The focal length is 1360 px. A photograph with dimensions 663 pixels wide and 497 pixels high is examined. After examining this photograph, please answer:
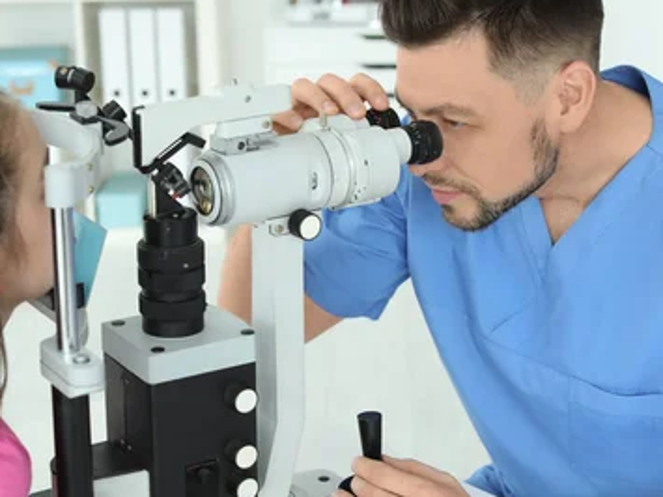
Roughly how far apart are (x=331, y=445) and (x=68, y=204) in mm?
1992

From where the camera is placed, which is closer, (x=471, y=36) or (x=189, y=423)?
(x=189, y=423)

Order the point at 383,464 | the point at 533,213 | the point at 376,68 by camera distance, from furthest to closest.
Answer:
the point at 376,68 → the point at 533,213 → the point at 383,464

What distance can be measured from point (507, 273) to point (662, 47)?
2847 mm

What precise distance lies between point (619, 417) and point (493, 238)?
0.82 feet

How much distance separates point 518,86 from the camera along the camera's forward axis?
1.51 meters

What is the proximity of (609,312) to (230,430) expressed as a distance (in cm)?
50

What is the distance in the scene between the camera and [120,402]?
3.87ft

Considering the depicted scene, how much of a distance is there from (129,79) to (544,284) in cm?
270

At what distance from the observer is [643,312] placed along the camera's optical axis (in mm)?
1445

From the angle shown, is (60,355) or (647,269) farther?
(647,269)

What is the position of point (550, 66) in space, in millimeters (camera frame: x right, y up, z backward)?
(242, 201, -1514)

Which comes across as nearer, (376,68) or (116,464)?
(116,464)

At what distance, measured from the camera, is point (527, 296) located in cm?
154

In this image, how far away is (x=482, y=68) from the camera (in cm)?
149

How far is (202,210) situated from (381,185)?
17 centimetres

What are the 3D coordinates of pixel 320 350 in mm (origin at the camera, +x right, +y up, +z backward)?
(-29, -264, -3510)

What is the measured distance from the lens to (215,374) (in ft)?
3.73

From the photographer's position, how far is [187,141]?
1.11m

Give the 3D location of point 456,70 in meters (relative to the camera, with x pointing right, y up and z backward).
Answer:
(0.14, 0.19, -1.49)

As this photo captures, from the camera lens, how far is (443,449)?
2.96 metres

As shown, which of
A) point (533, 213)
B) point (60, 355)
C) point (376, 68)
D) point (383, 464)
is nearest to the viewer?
point (60, 355)

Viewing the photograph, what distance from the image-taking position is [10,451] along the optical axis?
1113 millimetres
